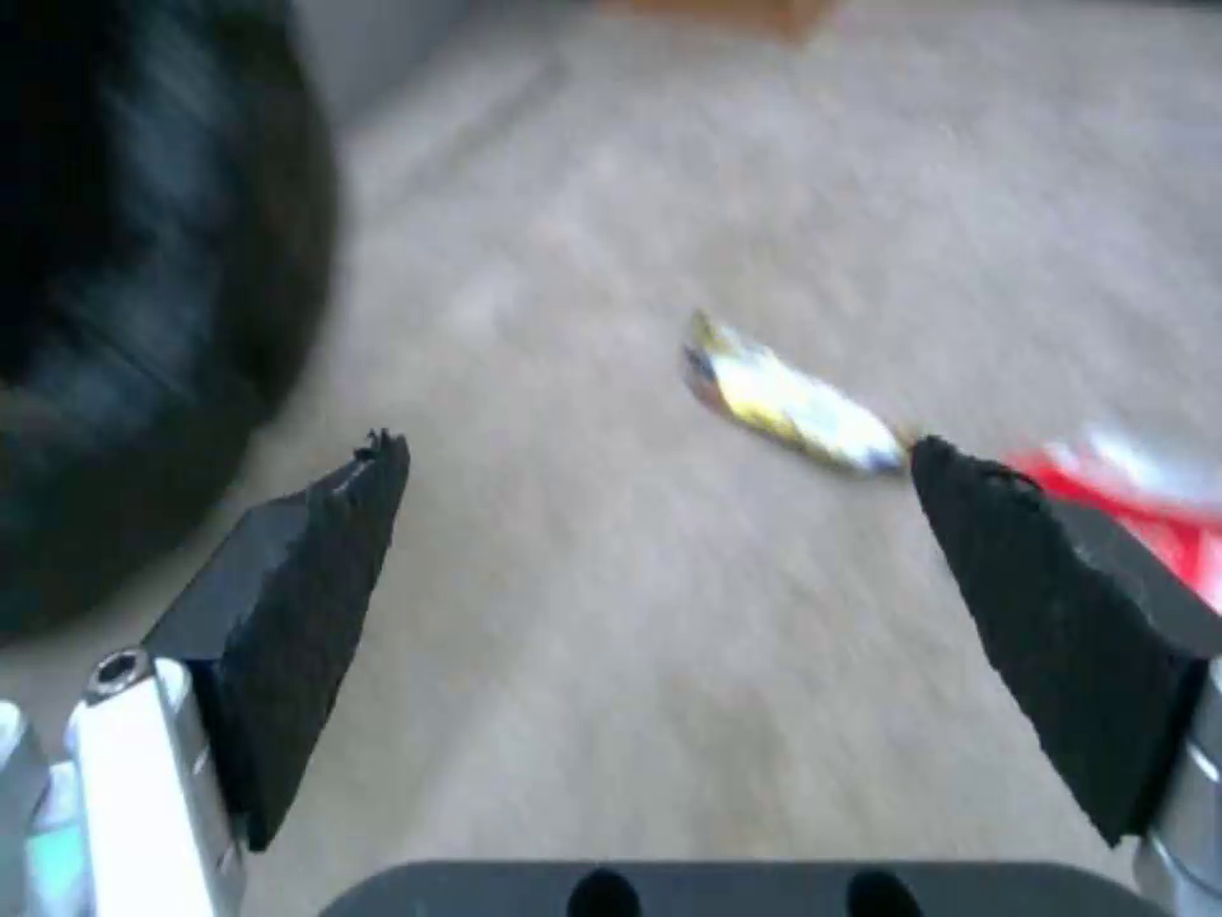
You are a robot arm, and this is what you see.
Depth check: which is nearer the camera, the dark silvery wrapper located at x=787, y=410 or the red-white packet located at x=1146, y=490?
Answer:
The red-white packet.
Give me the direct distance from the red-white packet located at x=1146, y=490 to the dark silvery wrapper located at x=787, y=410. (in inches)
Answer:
8.7 inches.
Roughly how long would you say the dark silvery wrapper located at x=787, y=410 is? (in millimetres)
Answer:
196 millimetres.
